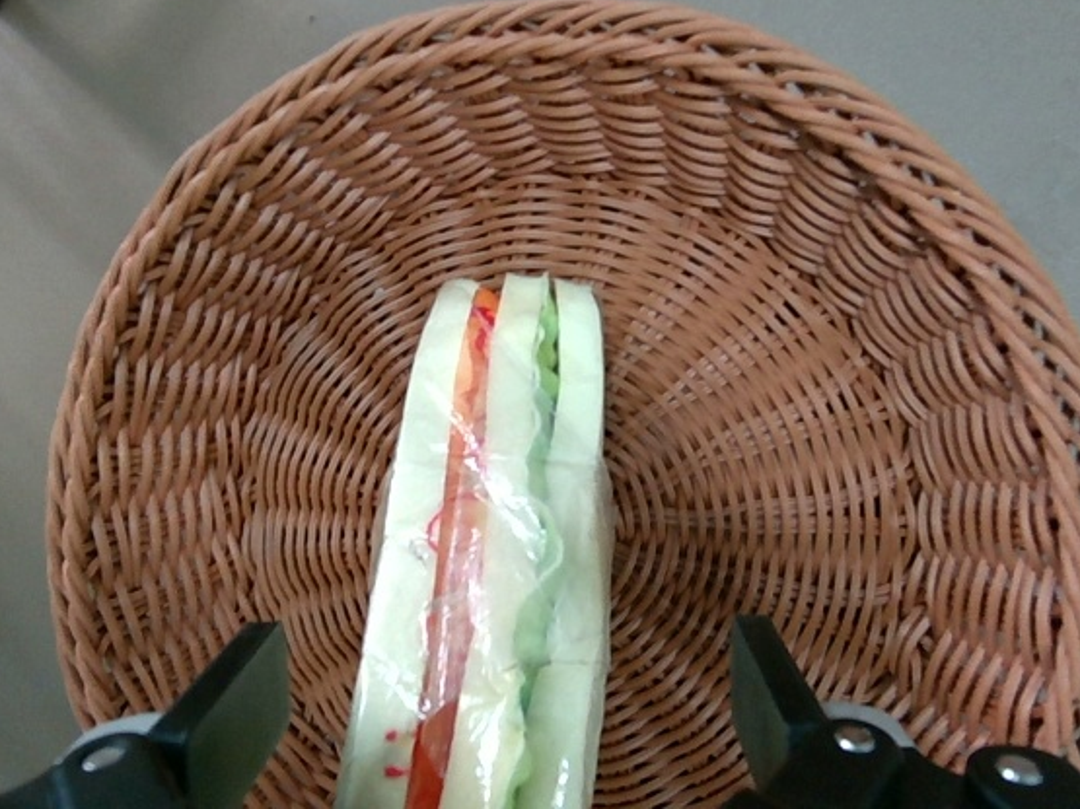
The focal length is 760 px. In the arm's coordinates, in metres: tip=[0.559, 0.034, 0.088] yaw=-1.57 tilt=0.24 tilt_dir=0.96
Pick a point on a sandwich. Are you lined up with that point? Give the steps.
Sandwich: pixel (493, 520)
Spot straight below the gripper: (504, 595)
Gap right in the picture ≈ -0.004 m
Gap up in the picture ≈ 0.015 m
Picture right, in the arm's axes = (cos(yaw), sin(yaw)) = (cos(-1.57), sin(-1.57)) = (0.001, -1.000)
Picture up, in the arm's axes = (-sin(yaw), cos(yaw)) = (1.000, 0.001)
Move = gap right × picture right + gap up × picture up = -0.004 × (0.001, -1.000) + 0.015 × (1.000, 0.001) = (0.015, 0.004) m
New position = tip + move = (0.559, 0.034) + (0.015, 0.004) = (0.574, 0.038) m
Distance to move = √(0.015² + 0.004²) = 0.016 m
Lined up (within 0.02 m)? 0.016 < 0.02, so yes
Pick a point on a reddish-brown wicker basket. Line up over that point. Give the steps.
Reddish-brown wicker basket: pixel (847, 364)
Spot straight below the gripper: (504, 595)
Gap right in the picture ≈ 0.084 m
Gap up in the picture ≈ 0.047 m
Picture right, in the arm's axes = (cos(yaw), sin(yaw)) = (cos(-1.57), sin(-1.57)) = (0.001, -1.000)
Picture up, in the arm's axes = (-sin(yaw), cos(yaw)) = (1.000, 0.001)
Move = gap right × picture right + gap up × picture up = 0.084 × (0.001, -1.000) + 0.047 × (1.000, 0.001) = (0.047, -0.084) m
New position = tip + move = (0.559, 0.034) + (0.047, -0.084) = (0.606, -0.050) m
Distance to move = √(0.047² + (-0.084)²) = 0.096 m
Lined up to begin with (within 0.02 m)? 0.096 ≥ 0.02, so no
